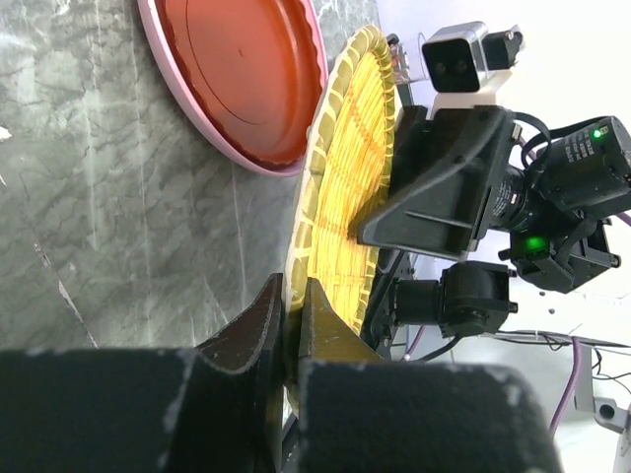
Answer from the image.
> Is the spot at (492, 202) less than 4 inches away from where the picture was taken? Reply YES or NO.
NO
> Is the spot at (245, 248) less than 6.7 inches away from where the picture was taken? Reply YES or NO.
NO
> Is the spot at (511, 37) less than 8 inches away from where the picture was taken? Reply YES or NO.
NO
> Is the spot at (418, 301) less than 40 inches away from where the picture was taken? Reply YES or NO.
YES
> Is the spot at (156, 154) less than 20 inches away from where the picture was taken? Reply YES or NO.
YES
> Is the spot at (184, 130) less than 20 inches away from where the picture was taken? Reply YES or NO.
YES
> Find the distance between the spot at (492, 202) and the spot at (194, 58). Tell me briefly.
It comes to 8.4 inches.
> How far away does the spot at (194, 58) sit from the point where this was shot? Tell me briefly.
It's about 9.6 inches away.
